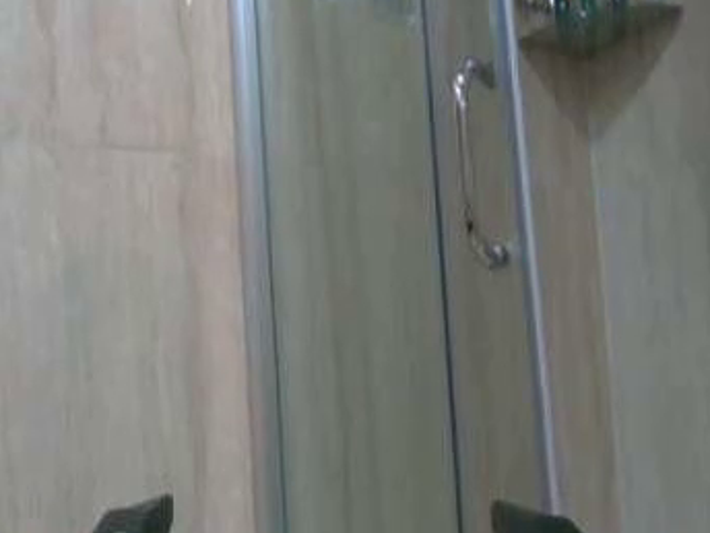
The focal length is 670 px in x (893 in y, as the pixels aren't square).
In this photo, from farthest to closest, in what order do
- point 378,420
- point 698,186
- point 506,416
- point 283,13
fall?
1. point 698,186
2. point 283,13
3. point 378,420
4. point 506,416

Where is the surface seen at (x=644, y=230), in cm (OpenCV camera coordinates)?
(60.0, -5.6, 144.6)

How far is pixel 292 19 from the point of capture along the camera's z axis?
1.013 meters

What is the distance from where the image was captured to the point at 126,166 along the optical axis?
93.2cm

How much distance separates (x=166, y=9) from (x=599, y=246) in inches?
39.60

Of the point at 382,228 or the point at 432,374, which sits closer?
the point at 432,374

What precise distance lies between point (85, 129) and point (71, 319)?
198 millimetres

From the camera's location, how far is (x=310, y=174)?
93.4 cm

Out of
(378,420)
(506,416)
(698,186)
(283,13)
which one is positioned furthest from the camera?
(698,186)

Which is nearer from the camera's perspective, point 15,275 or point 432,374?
point 432,374

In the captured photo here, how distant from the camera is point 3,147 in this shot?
33.12 inches

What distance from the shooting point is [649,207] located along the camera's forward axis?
1.440m

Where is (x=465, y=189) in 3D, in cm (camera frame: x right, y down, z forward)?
(11.0, -5.8, 68.5)

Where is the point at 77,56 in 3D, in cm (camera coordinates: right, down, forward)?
(-38.2, -21.8, 90.9)

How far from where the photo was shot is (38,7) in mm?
886

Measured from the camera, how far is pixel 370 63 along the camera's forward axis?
0.842 meters

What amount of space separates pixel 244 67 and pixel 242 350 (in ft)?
1.064

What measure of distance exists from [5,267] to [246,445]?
1.256ft

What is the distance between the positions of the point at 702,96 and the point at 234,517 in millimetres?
1073

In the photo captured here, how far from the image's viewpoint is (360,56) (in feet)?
2.803

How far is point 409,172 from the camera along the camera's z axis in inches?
30.10

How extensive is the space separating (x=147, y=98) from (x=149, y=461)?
1.275ft

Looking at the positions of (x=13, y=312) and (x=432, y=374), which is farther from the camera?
(x=13, y=312)
